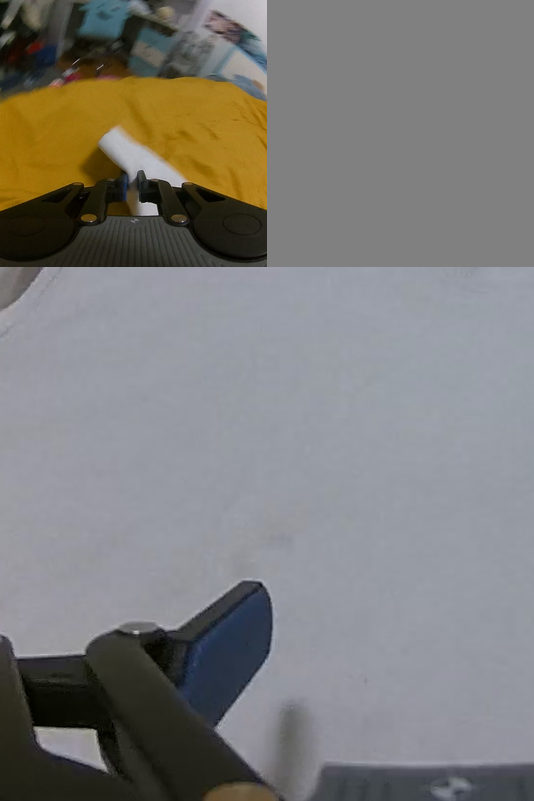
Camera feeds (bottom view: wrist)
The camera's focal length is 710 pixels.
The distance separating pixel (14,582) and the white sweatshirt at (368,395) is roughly 15 cm.
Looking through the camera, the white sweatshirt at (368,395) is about 28 cm away.
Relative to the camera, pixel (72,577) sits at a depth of 24 cm.
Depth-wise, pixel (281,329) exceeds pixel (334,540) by 7 cm.
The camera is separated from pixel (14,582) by 25 cm.
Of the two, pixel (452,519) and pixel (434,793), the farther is pixel (452,519).
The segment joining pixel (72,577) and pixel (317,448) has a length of 10 cm.
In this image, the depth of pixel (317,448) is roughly 26 cm.
